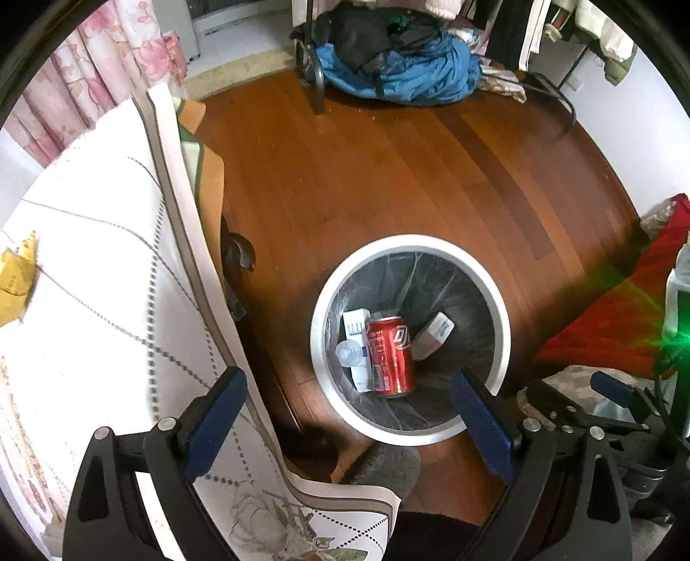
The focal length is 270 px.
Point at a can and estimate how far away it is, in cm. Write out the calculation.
Location: (389, 334)
Edges: (386, 317), (396, 397)
Apparent span = √((396 − 386)² + (397 − 317)²) = 81 px
Actual span ≈ 11.3 cm
Depth = focal length × actual span / apparent span = 270 × 11.3 / 81 = 37.7 cm
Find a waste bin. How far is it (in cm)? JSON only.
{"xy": [415, 277], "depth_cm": 38.0}
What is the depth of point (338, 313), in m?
0.362
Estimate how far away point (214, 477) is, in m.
0.102
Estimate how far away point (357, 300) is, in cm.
40.4
